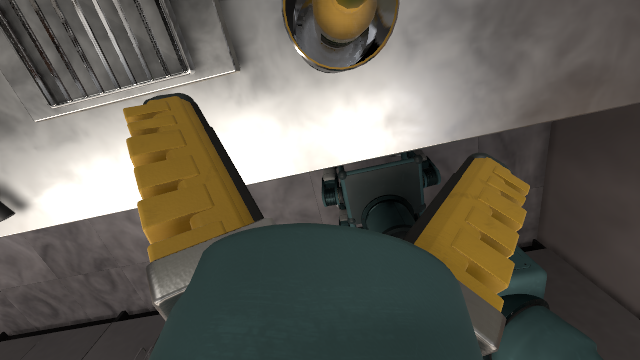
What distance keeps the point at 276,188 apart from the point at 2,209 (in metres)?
1.08

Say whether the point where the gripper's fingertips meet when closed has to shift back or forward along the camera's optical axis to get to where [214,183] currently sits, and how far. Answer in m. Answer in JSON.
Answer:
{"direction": "back", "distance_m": 0.046}

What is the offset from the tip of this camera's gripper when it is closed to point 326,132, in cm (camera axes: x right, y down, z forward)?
(0.5, -6.1, 28.4)

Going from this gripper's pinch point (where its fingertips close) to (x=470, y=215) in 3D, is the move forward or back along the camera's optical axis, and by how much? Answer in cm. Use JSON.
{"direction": "back", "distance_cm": 3.8}

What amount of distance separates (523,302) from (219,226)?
1.924ft

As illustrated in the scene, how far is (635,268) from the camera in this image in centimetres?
107.0

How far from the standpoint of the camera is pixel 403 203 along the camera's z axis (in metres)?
0.94

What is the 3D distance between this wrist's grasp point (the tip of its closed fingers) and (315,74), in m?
0.29

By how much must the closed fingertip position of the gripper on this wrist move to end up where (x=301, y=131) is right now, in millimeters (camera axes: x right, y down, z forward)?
(-34, -62, 284)

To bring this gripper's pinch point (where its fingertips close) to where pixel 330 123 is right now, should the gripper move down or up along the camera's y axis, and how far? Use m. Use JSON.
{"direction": "up", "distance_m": 0.074}

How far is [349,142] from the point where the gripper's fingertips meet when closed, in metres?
0.30

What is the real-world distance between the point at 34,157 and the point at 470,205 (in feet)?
2.00

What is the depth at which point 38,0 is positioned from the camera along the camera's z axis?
30.3 cm

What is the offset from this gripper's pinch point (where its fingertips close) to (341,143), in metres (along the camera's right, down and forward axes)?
(0.029, -0.045, 0.291)

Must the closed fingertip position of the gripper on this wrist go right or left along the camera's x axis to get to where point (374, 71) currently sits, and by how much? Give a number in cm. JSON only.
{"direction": "right", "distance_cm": 7.2}

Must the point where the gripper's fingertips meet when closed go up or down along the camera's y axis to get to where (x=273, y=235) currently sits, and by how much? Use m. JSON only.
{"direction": "down", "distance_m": 0.023}

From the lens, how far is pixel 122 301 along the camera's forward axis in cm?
182.4

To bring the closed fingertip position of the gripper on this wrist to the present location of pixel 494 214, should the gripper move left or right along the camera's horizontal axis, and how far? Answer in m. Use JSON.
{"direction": "right", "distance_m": 0.052}

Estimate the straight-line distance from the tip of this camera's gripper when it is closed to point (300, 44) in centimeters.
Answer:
29.1

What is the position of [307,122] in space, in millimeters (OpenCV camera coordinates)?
(-19, -88, 396)
